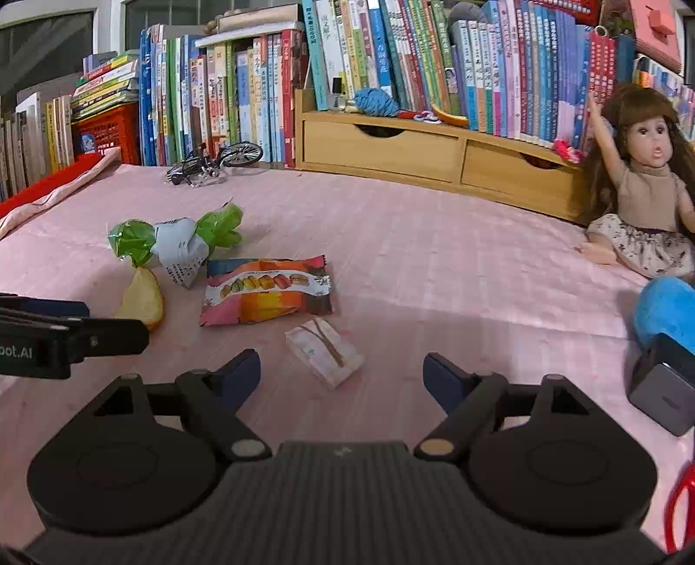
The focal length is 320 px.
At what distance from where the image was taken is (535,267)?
0.875ft

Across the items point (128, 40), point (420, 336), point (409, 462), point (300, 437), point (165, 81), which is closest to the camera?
point (409, 462)

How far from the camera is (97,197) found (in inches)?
15.95

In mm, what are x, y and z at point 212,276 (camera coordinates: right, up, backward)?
(-93, 1, -215)

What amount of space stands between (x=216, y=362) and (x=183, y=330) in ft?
0.12

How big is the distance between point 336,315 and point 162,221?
9.82 inches

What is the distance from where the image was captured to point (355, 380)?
168 millimetres

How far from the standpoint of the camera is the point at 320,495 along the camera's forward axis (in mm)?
44

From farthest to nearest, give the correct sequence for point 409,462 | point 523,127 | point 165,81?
point 165,81
point 523,127
point 409,462

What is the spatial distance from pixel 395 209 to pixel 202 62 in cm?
45.6

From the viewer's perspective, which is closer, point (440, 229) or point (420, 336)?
point (420, 336)

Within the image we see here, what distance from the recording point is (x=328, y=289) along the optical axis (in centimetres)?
21.1

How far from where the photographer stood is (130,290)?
20.4 centimetres

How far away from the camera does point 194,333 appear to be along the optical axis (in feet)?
0.62

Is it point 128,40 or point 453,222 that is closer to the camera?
point 453,222

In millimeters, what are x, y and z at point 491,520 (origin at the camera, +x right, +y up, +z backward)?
(23, -37, -36)

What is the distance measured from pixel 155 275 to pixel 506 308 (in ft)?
0.92

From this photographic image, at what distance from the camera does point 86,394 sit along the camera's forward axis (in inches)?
5.45

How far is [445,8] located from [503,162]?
26.8 cm

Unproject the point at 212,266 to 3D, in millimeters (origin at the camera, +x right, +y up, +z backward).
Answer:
(-96, 9, -220)

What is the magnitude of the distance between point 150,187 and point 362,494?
1.690 ft

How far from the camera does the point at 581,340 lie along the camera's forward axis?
7.43 inches

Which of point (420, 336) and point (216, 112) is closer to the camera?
point (420, 336)
